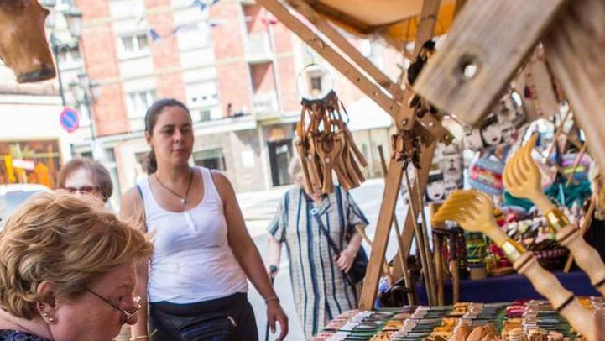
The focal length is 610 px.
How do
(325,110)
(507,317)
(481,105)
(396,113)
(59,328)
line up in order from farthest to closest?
(325,110)
(396,113)
(507,317)
(59,328)
(481,105)

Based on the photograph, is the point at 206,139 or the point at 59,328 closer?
the point at 59,328

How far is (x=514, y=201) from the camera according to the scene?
13.7ft

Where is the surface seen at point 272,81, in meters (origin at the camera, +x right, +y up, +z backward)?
(-1.19, 3.49, -24.15)

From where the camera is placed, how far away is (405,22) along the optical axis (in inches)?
181

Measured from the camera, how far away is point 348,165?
2.83m

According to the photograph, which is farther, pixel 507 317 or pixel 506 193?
pixel 506 193

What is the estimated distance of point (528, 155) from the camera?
3.81 ft

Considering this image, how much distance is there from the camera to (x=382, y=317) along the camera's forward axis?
2218mm

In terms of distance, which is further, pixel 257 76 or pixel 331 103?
pixel 257 76

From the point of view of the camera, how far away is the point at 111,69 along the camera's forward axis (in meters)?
23.4

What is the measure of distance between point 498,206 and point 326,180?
71.6 inches

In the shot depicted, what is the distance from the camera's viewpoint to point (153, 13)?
76.3ft

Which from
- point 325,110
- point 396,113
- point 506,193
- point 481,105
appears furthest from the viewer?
point 506,193

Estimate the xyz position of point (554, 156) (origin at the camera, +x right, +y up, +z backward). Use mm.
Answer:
(2029, 112, -4958)

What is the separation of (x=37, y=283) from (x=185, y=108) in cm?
139

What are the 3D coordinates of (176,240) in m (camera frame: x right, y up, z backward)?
(-0.48, -0.26, -2.32)

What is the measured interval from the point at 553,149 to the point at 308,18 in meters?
3.04

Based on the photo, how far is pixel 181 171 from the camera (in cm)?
241

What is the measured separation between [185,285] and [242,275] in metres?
0.26

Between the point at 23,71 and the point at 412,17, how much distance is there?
11.7 feet

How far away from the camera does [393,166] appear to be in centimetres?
228

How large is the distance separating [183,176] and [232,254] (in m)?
0.39
